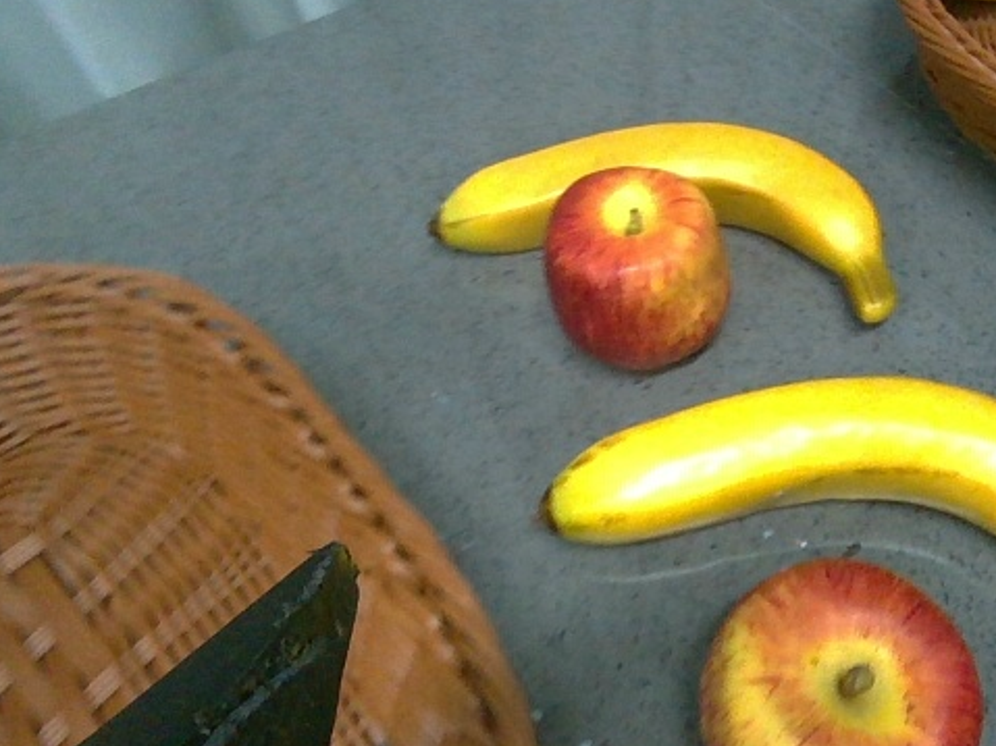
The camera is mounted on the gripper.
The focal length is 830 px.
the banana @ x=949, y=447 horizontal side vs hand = right
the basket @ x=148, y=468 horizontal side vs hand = left
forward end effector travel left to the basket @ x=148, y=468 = 164mm
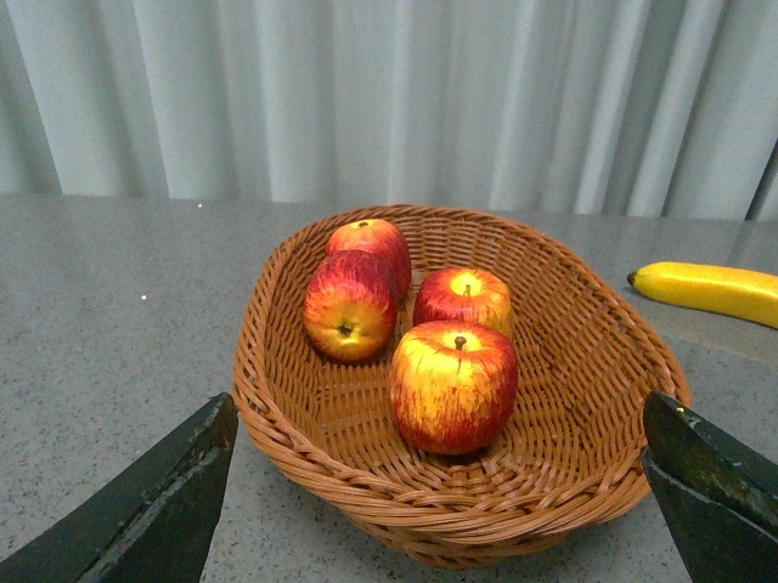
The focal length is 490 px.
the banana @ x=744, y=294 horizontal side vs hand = right
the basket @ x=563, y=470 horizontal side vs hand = right
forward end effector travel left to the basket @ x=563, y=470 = 102mm
